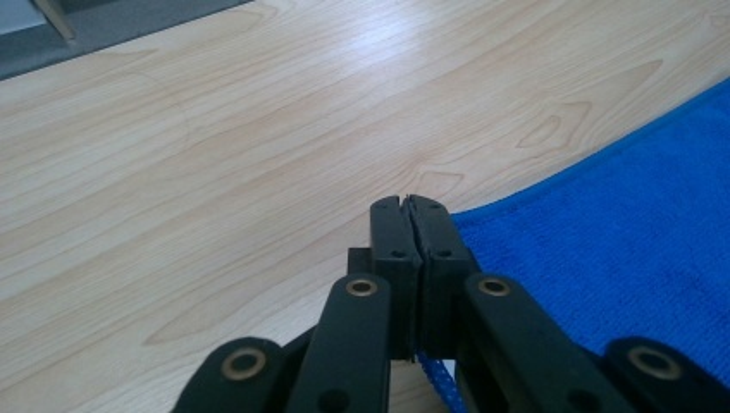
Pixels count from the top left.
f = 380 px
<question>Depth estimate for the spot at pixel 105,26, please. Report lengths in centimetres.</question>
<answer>About 111.2 centimetres from the camera.</answer>
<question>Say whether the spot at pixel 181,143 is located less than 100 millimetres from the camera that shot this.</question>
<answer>No.</answer>
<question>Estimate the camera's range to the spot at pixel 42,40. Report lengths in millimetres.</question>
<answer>1035 millimetres.</answer>
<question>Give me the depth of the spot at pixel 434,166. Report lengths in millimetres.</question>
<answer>About 191 millimetres.</answer>
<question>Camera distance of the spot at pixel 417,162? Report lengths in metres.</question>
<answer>Roughly 0.192 metres.</answer>
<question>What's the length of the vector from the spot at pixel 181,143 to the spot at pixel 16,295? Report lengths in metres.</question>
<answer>Straight line: 0.093 metres.</answer>
